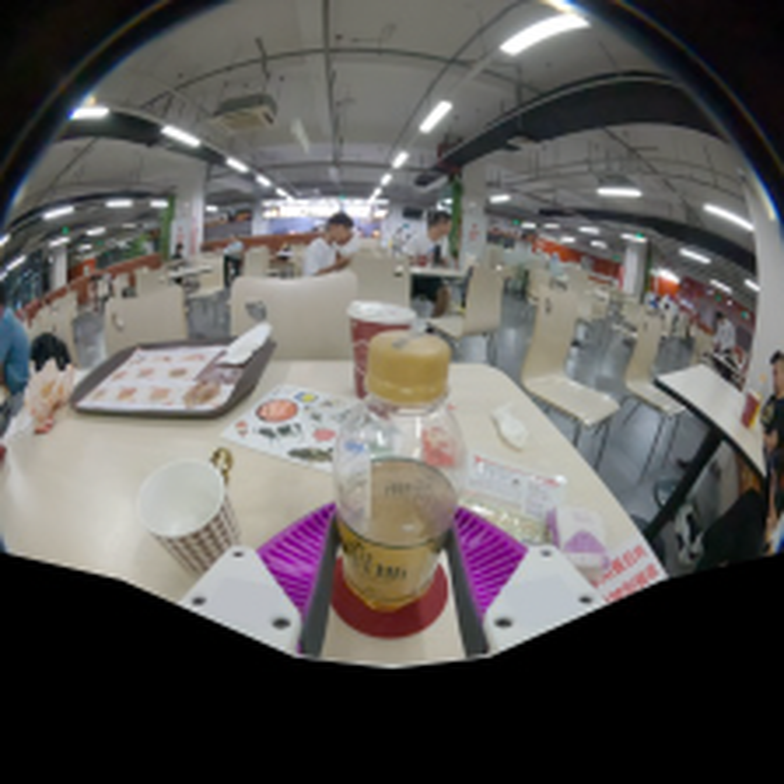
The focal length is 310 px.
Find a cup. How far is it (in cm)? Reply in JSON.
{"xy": [183, 505], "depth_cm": 20.1}
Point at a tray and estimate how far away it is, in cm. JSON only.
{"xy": [257, 362], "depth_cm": 45.6}
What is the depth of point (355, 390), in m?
0.457
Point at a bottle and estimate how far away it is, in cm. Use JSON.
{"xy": [397, 463], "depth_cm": 9.6}
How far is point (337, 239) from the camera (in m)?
2.178
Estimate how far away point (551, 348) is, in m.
1.274
